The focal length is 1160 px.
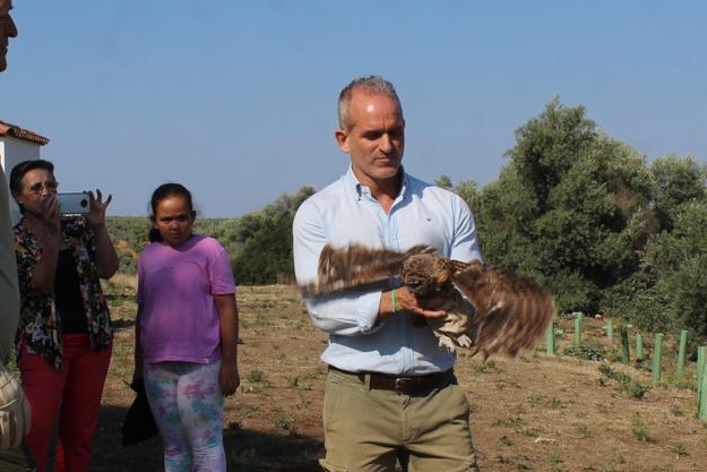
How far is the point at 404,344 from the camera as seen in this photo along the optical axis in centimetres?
382

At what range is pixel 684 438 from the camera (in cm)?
1174

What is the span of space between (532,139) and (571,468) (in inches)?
1021

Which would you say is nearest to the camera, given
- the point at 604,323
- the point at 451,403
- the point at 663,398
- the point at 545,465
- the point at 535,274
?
the point at 451,403

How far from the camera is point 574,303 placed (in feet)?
109

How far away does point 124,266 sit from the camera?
1701 inches

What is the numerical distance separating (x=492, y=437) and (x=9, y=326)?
8.46 m

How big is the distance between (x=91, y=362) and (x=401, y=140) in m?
2.33

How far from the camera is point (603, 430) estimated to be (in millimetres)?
11767

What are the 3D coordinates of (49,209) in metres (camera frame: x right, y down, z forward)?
(-1.37, -0.12, 5.15)

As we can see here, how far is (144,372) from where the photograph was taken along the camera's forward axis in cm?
577

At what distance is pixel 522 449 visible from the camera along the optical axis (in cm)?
1036

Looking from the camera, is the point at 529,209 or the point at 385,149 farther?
the point at 529,209

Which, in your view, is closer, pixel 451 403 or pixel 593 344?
pixel 451 403

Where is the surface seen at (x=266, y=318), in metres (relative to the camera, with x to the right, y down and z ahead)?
(-1.55, 1.47, 20.54)

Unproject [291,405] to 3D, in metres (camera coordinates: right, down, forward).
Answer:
(-0.61, 1.67, 11.40)

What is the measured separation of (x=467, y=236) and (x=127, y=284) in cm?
2879

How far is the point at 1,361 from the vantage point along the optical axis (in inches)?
107

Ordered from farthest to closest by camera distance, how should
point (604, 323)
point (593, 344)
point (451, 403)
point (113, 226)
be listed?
point (113, 226)
point (604, 323)
point (593, 344)
point (451, 403)

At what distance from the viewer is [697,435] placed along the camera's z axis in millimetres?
11972

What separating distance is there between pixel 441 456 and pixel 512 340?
48cm

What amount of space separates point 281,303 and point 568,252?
1218 cm

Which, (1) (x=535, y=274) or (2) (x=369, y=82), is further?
(1) (x=535, y=274)
